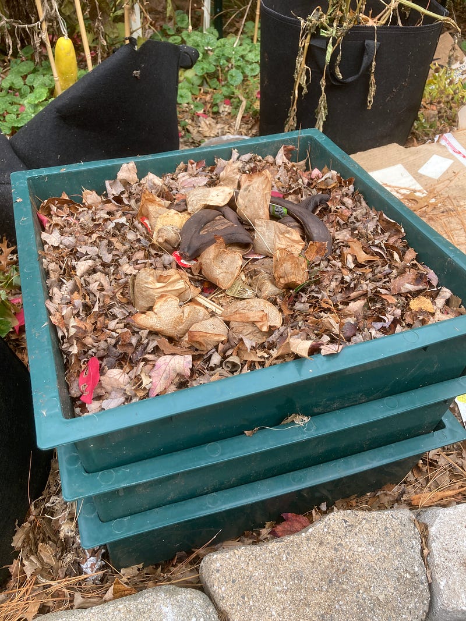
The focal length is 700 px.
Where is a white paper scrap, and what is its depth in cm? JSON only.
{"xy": [398, 180], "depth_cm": 134.5}
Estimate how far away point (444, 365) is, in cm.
79.0
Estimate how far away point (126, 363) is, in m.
0.760
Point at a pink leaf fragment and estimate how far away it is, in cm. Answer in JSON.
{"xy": [89, 379], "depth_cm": 74.0}
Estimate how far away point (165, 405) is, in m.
0.687
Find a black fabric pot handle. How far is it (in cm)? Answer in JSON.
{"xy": [364, 62], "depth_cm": 121.3}
